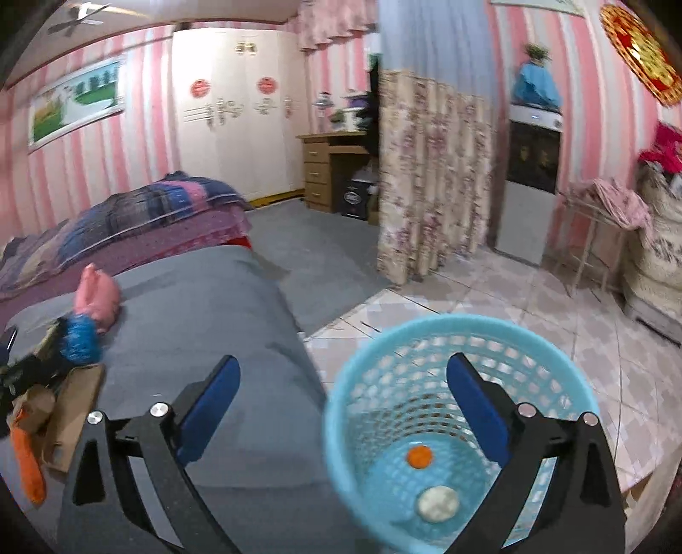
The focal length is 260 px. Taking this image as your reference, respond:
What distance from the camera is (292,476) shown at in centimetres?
14.2

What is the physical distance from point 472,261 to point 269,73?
2.773 m

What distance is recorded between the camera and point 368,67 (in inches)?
76.00

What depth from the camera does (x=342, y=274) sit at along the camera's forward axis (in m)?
1.389

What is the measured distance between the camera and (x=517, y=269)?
4.499ft

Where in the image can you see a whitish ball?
(439, 503)

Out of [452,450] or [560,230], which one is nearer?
[452,450]

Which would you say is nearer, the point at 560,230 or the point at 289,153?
the point at 560,230

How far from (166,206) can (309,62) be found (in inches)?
106.03

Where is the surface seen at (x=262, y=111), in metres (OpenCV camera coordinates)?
(-0.851, -1.819, 2.319)

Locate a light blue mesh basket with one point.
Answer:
(549, 354)

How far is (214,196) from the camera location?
1.121 m

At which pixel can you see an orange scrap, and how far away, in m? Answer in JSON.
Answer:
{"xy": [419, 456], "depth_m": 0.321}

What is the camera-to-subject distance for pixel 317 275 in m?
1.392

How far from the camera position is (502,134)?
1.383 meters

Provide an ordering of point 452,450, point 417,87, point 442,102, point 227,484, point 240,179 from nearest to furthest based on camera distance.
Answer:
1. point 227,484
2. point 452,450
3. point 417,87
4. point 442,102
5. point 240,179

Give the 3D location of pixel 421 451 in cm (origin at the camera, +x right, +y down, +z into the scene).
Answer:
(12.2, 26.3, 32.8)

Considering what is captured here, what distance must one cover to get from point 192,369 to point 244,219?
1.159 metres

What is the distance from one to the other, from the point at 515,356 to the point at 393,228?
2.850 feet

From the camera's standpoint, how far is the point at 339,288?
1278mm
